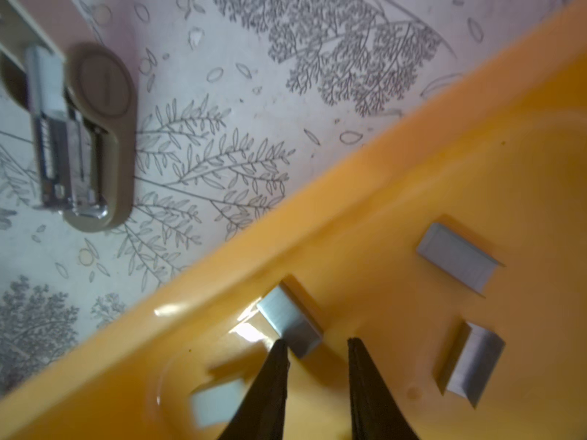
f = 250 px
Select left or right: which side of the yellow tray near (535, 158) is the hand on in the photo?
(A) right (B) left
B
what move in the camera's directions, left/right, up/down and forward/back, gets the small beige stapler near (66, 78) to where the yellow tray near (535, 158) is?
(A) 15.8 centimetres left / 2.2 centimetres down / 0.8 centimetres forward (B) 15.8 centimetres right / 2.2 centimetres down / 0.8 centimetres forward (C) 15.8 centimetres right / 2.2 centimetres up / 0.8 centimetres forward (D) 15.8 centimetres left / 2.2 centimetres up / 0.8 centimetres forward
B
